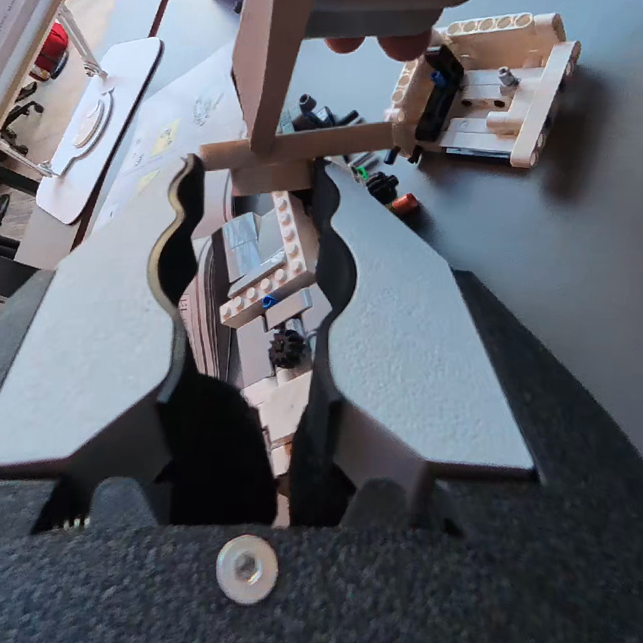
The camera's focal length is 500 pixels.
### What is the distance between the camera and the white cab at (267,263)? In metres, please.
0.202m.

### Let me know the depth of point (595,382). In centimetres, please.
18.7cm.

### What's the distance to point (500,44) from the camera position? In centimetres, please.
21.2cm.

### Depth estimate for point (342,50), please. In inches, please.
7.0in.

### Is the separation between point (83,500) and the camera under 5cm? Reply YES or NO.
NO.

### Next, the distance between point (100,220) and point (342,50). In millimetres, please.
310mm.

